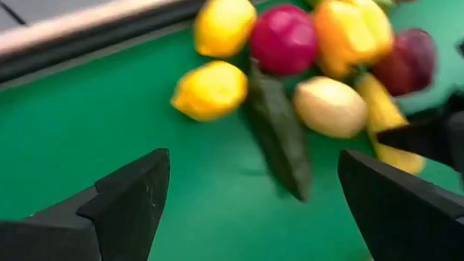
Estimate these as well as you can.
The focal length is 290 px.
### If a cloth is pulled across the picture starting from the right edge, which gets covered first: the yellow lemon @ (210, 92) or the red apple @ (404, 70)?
The red apple.

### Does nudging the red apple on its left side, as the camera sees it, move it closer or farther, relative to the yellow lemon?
Farther.

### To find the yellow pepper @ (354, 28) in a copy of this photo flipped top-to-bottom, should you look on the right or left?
Right.

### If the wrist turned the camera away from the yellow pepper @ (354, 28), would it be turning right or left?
Left.

